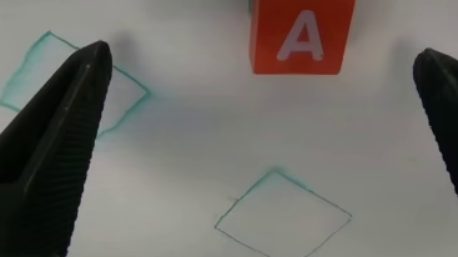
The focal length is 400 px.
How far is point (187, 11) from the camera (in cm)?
13.7
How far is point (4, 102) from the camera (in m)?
0.151
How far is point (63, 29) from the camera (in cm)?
13.7
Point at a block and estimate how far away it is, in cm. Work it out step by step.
Pixel: (301, 26)
Endpoints: (251, 24), (348, 27)
Span in the image = √((348 - 251)² + (27 - 24)²) = 97 px
True span ≈ 3.1 cm
Distance = focal length · true span / span in the image = 400 · 3.1 / 97 = 12.8 cm
